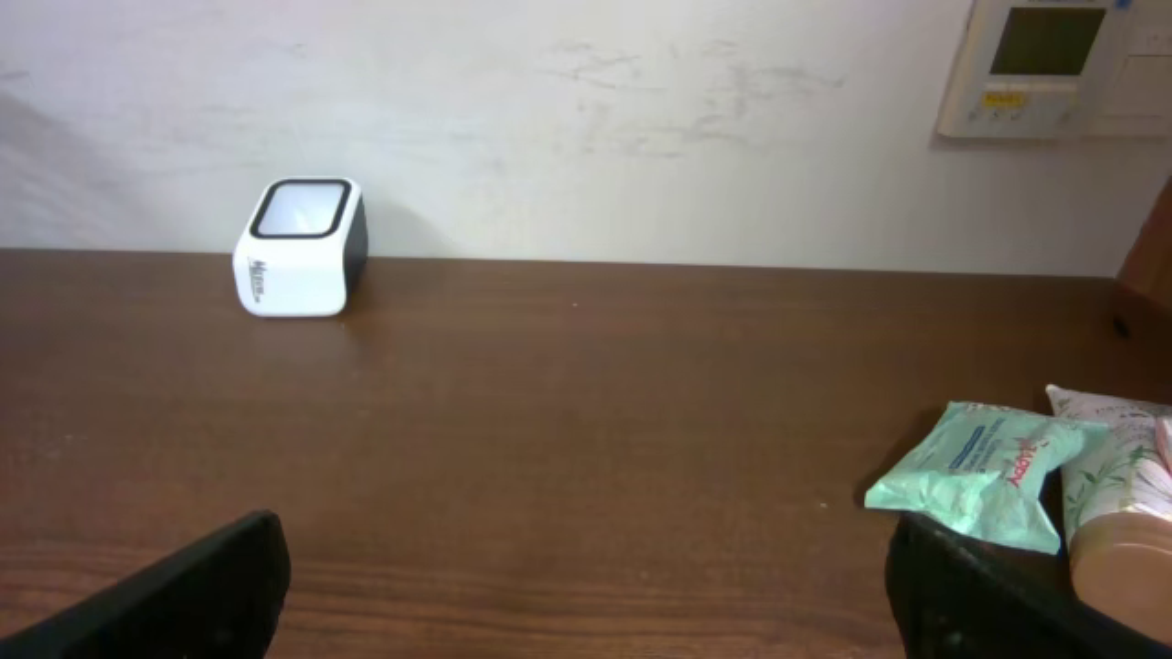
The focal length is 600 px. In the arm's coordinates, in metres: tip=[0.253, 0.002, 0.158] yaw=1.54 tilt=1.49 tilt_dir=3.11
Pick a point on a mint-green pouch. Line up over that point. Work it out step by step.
Mint-green pouch: at (965, 478)
Where the gripper would land: below the image
Offset right in the image ≈ 0.200 m
Offset up in the image ≈ 0.165 m
Image right, in the arm's axes = (cos(yaw), sin(yaw)) = (cos(1.54), sin(1.54)) = (0.031, 1.000)
Image up, in the arm's axes = (-sin(yaw), cos(yaw)) = (-1.000, 0.031)
Move = offset right · image right + offset up · image up = 0.200 · (0.031, 1.000) + 0.165 · (-1.000, 0.031) = (-0.159, 0.205) m
New position = tip + move = (0.253, 0.002) + (-0.159, 0.205) = (0.094, 0.207) m
Length of the move = √((-0.159)² + 0.205²) = 0.259 m
Lined up before the move (within 0.02 m)? 0.259 ≥ 0.02, so no
